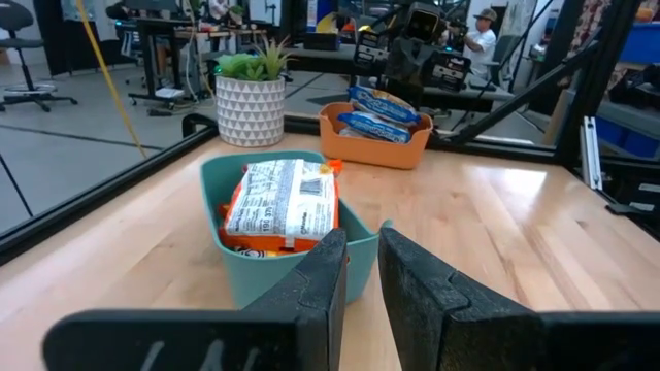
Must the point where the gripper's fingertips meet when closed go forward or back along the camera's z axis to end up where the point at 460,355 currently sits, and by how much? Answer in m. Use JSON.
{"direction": "back", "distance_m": 0.056}

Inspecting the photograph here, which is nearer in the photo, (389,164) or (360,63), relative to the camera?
(360,63)

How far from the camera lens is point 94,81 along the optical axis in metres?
5.23

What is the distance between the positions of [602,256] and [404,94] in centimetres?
42.6

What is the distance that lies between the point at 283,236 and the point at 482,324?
0.863ft

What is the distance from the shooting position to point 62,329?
0.04 metres

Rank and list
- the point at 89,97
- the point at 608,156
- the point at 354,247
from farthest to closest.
the point at 89,97, the point at 608,156, the point at 354,247

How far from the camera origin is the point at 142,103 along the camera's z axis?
14.438 ft

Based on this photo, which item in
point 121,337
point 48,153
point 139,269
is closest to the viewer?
point 121,337

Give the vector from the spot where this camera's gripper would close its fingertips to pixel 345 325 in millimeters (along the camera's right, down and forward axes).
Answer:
(1, 97, 174)

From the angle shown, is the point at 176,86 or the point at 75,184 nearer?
the point at 75,184

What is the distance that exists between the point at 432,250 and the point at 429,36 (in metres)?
0.35

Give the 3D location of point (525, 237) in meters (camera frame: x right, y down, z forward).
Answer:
(0.250, 0.063, 0.430)

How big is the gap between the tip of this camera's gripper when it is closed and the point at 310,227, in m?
0.20

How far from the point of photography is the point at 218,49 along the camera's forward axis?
478.2cm

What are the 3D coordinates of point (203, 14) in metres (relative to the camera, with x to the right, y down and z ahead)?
(-1.783, -2.412, 4.587)

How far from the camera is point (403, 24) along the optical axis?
0.54 meters

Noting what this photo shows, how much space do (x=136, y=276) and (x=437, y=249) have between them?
0.32m

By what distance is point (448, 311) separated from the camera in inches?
2.30

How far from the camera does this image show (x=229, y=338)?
1.39 inches

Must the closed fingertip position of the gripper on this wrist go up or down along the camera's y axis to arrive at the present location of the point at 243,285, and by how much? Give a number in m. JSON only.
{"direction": "down", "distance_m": 0.056}

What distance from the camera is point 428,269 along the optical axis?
75 millimetres

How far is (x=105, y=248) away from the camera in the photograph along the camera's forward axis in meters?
0.35

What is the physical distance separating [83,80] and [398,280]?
671.9 cm

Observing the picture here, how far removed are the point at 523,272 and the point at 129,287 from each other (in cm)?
39.9

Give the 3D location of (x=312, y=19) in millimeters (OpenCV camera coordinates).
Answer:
(-72, -630, 1231)

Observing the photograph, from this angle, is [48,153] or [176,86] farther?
[176,86]
